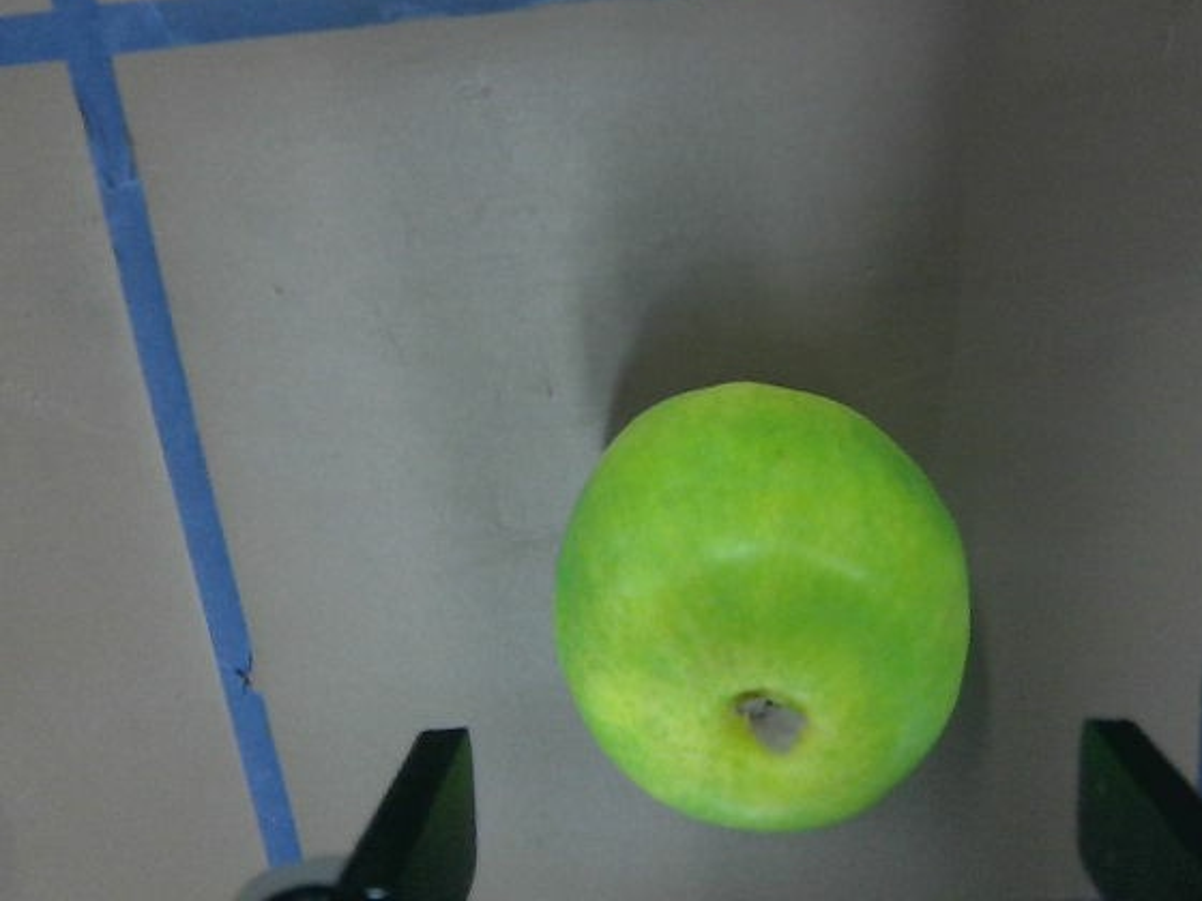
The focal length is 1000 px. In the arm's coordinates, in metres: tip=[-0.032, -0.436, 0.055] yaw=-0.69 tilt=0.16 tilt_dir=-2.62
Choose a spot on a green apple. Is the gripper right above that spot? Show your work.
Green apple: pixel (760, 616)
Spot straight below the gripper: (769, 721)
Gap right in the image ≈ -0.002 m
Gap up in the image ≈ 0.019 m
Image right, in the arm's axes = (cos(yaw), sin(yaw)) = (cos(-0.69), sin(-0.69)) = (0.771, -0.637)
Image up, in the arm's axes = (-sin(yaw), cos(yaw)) = (0.637, 0.771)
Move = gap right × image right + gap up × image up = -0.002 × (0.771, -0.637) + 0.019 × (0.637, 0.771) = (0.011, 0.016) m
New position = tip + move = (-0.032, -0.436) + (0.011, 0.016) = (-0.021, -0.420) m
Distance to move = √(0.011² + 0.016²) = 0.019 m
Lined up (within 0.02 m)? 0.019 < 0.02, so yes
